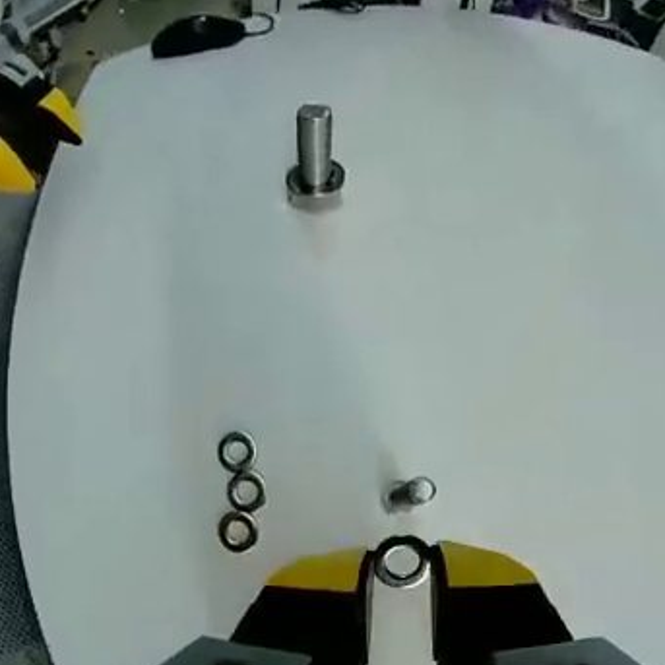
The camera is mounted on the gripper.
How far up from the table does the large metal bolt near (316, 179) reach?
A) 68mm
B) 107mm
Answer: A
